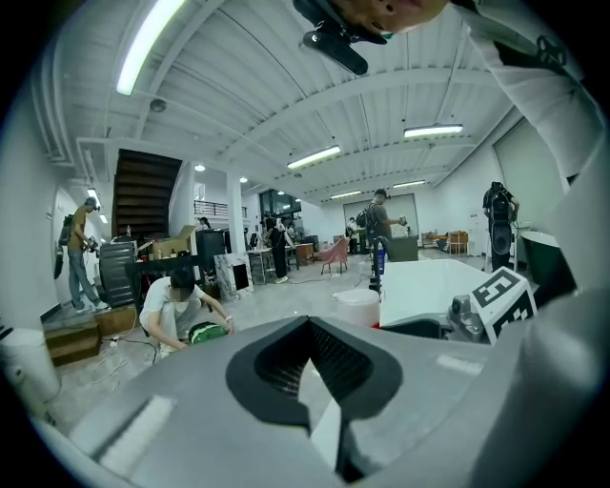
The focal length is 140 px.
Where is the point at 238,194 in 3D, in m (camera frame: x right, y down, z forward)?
(-1.427, -1.056, 2.834)

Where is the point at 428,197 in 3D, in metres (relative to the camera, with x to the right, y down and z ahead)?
(4.199, -1.597, 3.946)

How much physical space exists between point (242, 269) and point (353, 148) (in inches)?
132.46

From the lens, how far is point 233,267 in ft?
7.03

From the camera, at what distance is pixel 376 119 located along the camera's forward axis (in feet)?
6.19

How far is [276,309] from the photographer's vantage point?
5.878 ft

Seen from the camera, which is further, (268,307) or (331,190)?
(331,190)

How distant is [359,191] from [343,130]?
2.42 metres

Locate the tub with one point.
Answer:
(429, 286)

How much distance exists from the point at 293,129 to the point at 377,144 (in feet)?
6.14

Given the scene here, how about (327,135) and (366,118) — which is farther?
(327,135)

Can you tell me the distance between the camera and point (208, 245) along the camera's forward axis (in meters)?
2.38

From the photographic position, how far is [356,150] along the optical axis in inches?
112.44

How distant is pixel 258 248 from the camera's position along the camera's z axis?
323.8cm

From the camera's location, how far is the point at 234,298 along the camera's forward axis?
2.08 metres

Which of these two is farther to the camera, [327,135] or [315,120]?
[327,135]

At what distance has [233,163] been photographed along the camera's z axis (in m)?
2.70

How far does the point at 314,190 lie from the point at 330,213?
3.062 ft
